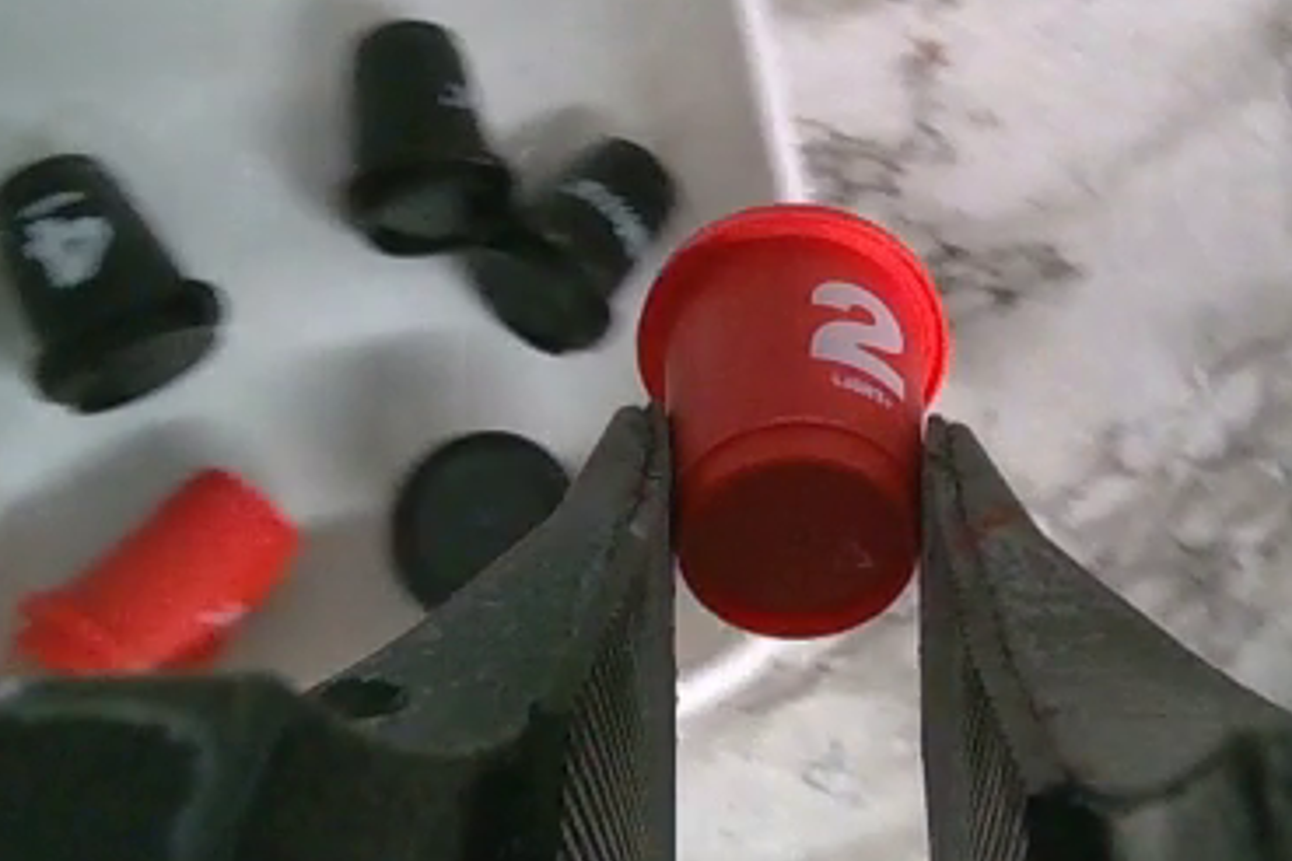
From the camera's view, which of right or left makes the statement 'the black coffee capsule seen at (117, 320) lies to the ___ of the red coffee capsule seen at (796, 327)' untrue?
right

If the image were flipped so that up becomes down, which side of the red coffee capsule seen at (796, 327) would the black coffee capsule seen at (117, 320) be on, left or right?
left

